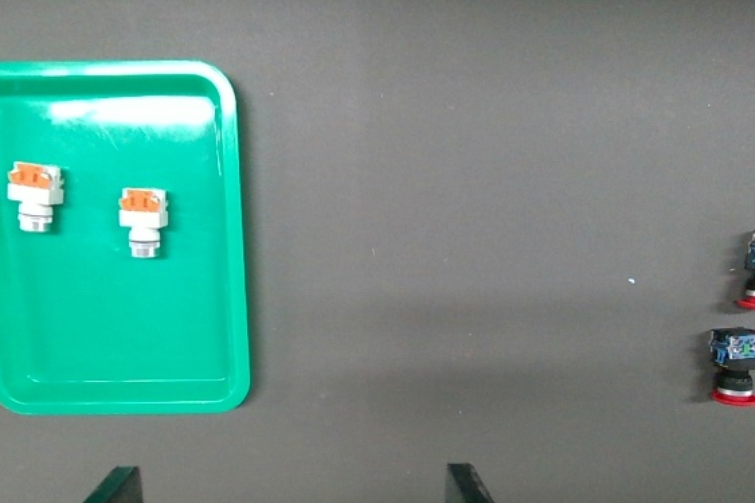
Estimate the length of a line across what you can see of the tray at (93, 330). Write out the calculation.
Actual size ≈ 33.1 cm
Opposite edges: (85, 62), (102, 413)
Apparent size = √((102 − 85)² + (413 − 62)²) = 351 px
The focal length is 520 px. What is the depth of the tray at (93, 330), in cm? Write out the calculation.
Distance from the camera = focal length × actual size ÷ apparent size = 520 × 33.1 ÷ 351 = 49.0 cm
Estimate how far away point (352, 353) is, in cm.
54.0
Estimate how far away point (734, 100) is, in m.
0.482
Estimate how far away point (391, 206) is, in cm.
50.6
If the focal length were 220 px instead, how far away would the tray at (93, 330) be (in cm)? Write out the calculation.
Distance from the camera = focal length × actual size ÷ apparent size = 220 × 33.1 ÷ 351 = 20.7 cm
